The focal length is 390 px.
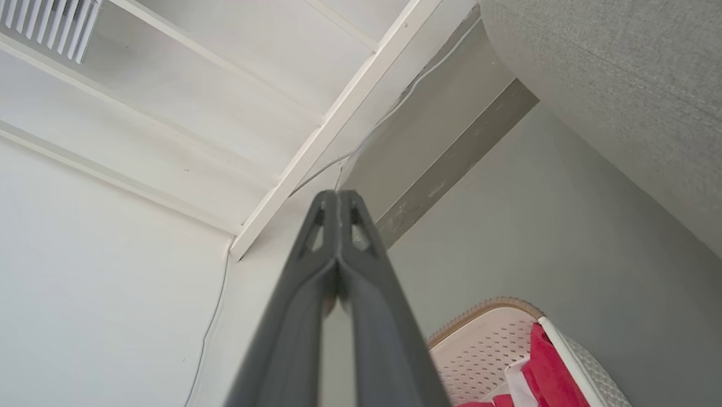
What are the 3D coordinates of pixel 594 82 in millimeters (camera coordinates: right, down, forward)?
(156, -81, 265)

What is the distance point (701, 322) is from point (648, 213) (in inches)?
5.22

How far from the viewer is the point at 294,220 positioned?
3.729 ft

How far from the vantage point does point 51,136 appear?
80.8cm

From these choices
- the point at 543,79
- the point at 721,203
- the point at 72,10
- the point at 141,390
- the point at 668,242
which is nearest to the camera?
the point at 721,203

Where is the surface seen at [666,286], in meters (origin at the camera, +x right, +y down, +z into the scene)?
(0.330, 0.088, 0.450)

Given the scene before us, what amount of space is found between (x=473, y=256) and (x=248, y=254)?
24.61 inches

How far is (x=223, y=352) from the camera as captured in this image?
1021mm

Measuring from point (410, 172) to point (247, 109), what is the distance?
507mm

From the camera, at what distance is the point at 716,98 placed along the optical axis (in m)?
0.185

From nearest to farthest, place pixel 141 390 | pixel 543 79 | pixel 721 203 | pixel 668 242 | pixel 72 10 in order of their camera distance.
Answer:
pixel 721 203 → pixel 543 79 → pixel 668 242 → pixel 72 10 → pixel 141 390

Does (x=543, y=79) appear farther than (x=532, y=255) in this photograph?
No

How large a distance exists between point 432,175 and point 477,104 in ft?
0.522

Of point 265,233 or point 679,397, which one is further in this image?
point 265,233

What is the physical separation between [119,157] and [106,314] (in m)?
0.373

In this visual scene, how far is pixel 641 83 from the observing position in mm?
225

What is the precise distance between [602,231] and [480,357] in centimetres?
22.7

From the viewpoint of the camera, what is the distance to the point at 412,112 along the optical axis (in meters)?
0.924

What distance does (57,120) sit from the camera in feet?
2.676

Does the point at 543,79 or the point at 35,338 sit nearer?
the point at 543,79

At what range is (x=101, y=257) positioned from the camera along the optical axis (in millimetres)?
870

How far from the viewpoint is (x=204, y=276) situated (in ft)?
3.264

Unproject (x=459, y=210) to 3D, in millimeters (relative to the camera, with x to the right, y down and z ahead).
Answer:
(187, 12, 759)
